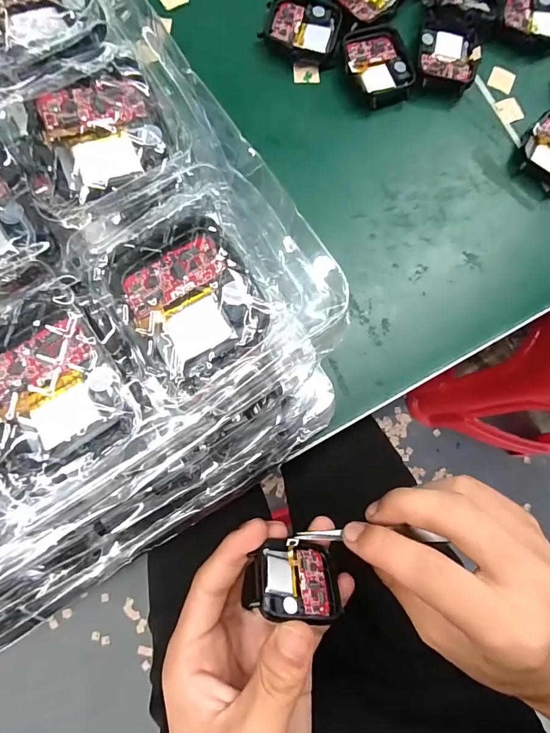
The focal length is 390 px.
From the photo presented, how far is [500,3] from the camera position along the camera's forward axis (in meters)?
0.25

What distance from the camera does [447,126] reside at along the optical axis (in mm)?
241

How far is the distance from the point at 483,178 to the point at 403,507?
0.648ft

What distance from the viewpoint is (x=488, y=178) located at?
238mm

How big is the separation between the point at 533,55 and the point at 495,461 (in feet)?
2.92

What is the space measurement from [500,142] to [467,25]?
7.1 centimetres

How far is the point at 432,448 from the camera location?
0.95 meters

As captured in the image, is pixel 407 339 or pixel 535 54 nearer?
pixel 407 339

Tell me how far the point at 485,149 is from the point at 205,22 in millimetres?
188

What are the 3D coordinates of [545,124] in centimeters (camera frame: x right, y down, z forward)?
(16.3, -14.6, 23.8)

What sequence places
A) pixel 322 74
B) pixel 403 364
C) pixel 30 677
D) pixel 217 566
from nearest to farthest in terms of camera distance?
1. pixel 217 566
2. pixel 403 364
3. pixel 322 74
4. pixel 30 677

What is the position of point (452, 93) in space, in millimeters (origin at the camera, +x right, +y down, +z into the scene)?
(108, -165, 239)

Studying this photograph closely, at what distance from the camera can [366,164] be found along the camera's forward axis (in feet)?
0.77

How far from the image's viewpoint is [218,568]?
0.20 meters

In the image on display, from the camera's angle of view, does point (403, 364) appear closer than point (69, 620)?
Yes

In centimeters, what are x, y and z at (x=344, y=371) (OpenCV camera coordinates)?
(3.8, 0.3, 21.7)

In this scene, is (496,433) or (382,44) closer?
(382,44)

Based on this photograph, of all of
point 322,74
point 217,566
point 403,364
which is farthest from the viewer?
point 322,74

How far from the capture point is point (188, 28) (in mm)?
237

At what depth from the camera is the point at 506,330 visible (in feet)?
0.72

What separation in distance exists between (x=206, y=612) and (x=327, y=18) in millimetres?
340

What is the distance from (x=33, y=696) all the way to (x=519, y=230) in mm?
1097

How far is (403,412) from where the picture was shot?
0.96 m
